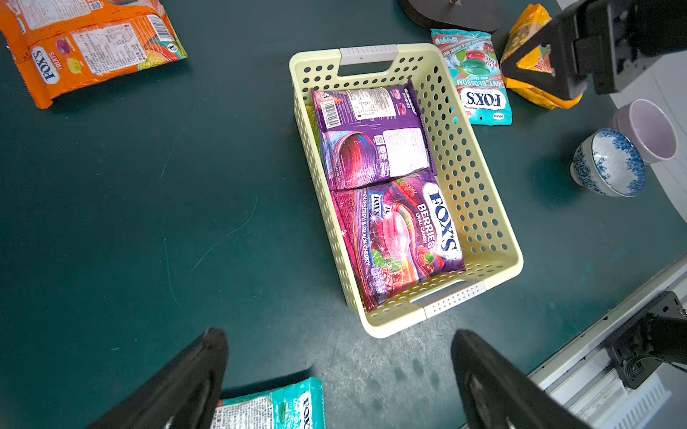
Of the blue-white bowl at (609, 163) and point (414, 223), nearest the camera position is point (414, 223).
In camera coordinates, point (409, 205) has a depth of 289 millimetres.
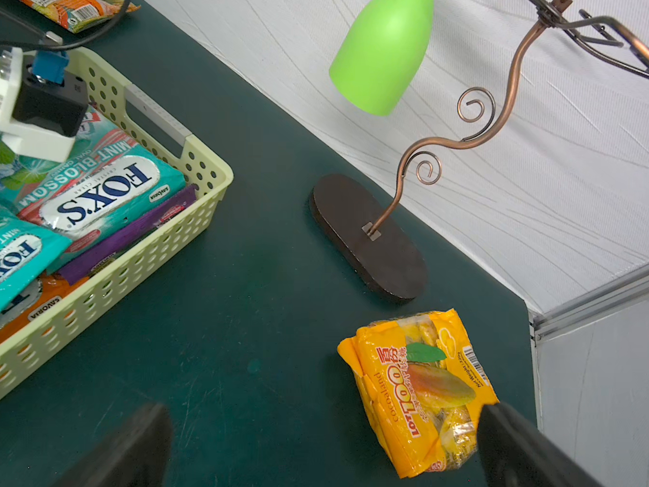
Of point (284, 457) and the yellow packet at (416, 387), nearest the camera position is point (284, 457).
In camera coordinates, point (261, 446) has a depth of 297 millimetres.
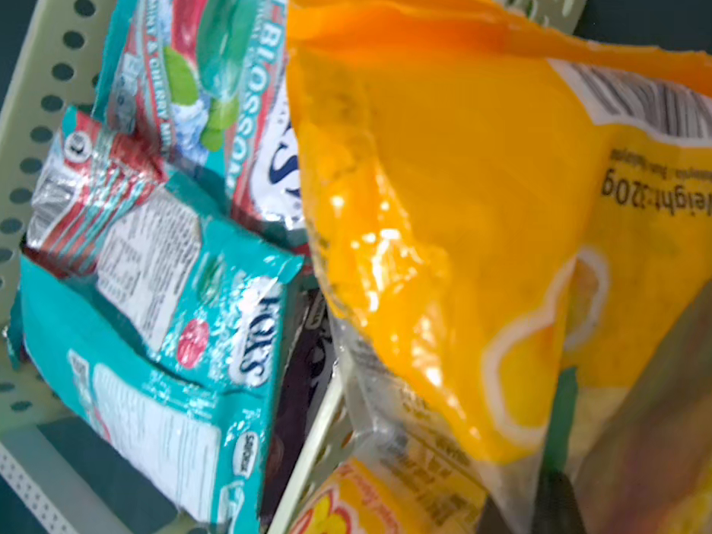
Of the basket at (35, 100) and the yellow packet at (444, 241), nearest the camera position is the yellow packet.
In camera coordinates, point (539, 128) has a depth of 77 millimetres.
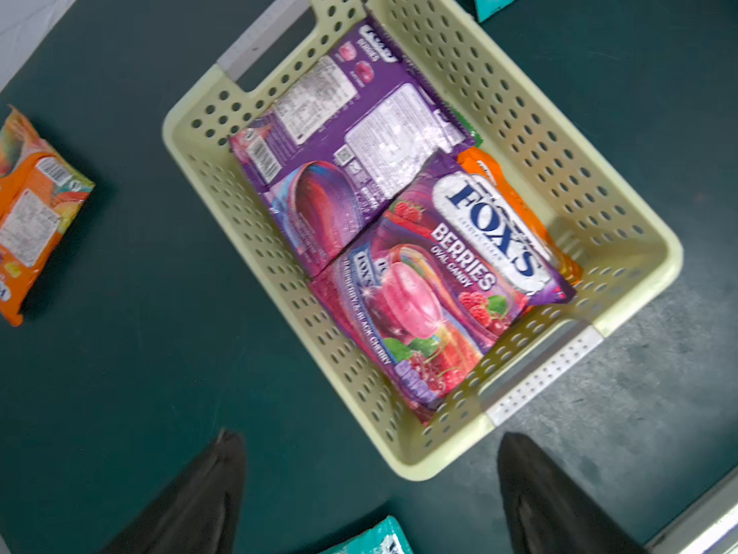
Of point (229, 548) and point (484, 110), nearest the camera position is point (229, 548).
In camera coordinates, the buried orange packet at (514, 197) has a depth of 267 millimetres.
